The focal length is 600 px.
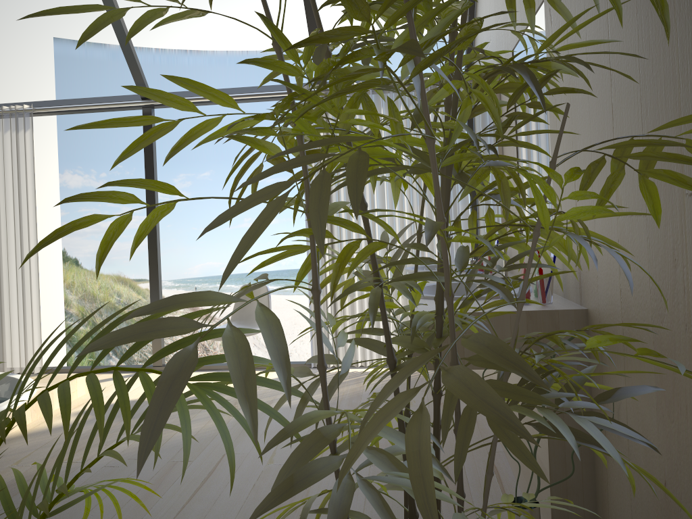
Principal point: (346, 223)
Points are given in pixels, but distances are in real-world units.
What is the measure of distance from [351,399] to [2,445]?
6.22ft

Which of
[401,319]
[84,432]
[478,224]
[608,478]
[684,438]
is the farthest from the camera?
[478,224]

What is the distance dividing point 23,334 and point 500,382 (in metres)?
4.81

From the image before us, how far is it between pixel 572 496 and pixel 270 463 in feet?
4.54

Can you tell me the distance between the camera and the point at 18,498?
2451mm

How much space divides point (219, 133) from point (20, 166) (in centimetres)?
447

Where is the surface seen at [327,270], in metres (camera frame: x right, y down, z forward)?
(-0.03, 0.08, 0.99)

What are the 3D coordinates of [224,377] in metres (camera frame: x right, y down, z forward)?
(-0.15, 0.19, 0.76)

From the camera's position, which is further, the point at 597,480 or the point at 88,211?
the point at 88,211

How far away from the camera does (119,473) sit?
8.74 feet

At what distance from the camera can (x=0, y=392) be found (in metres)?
4.00

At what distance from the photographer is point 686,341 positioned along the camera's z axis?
3.82 feet

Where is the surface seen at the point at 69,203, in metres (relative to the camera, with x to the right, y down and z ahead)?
(-6.16, -0.44, 13.32)

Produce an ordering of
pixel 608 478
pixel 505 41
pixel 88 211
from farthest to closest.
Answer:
1. pixel 88 211
2. pixel 505 41
3. pixel 608 478

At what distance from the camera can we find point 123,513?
228 cm

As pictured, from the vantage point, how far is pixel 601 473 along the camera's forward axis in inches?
68.3

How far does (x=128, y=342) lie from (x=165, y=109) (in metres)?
14.8

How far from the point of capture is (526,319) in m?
1.82

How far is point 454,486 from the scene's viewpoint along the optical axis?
7.83ft

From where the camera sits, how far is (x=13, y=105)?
4.77 m

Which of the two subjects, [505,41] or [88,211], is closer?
[505,41]

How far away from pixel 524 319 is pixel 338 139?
1439mm

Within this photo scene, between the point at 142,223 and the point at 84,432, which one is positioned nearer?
the point at 142,223
